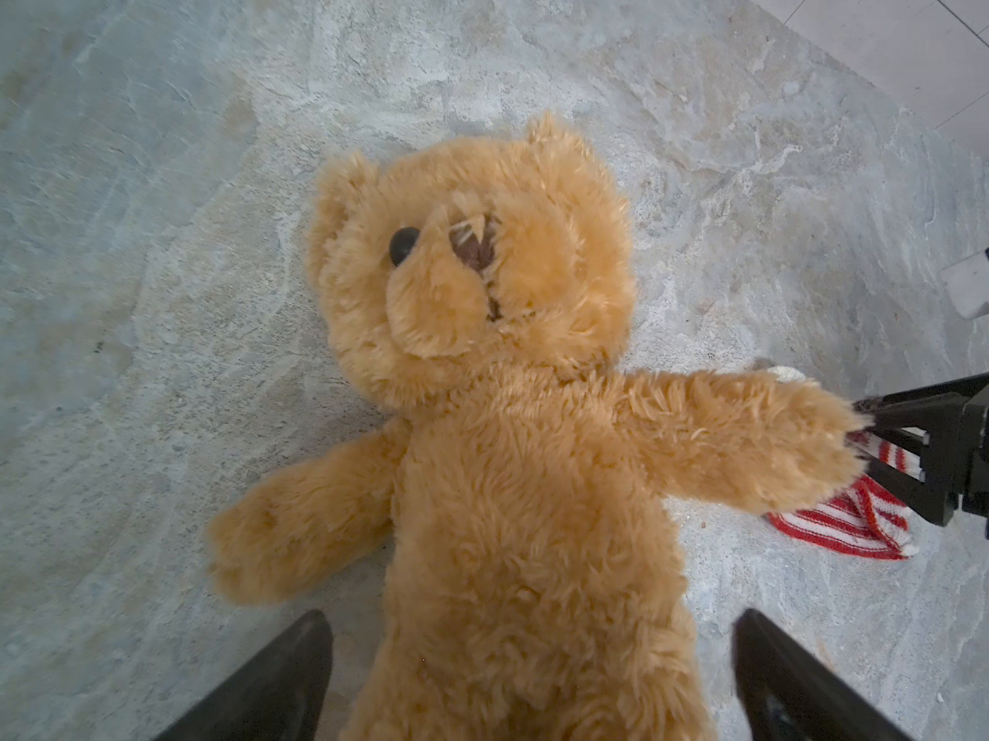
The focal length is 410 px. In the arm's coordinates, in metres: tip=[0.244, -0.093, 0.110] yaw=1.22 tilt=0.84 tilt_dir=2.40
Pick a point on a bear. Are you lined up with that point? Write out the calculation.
Bear: pixel (502, 397)
Spot straight below the gripper: (506, 623)
Gap right in the image: about 0.003 m
Gap up in the image: about 0.060 m
Image right, in the arm's axes = (cos(yaw), sin(yaw)) = (cos(1.22), sin(1.22)) = (0.344, 0.939)
Image up, in the arm's axes = (-sin(yaw), cos(yaw)) = (-0.939, 0.344)
Move = gap right * image right + gap up * image up = 0.003 * (0.344, 0.939) + 0.060 * (-0.939, 0.344) = (-0.055, 0.023) m
New position = tip + move = (0.244, -0.093) + (-0.055, 0.023) = (0.189, -0.070) m
Distance to move = sqrt((-0.055)^2 + 0.023^2) = 0.060 m
Lined up (within 0.02 m)? 0.060 >= 0.02, so no
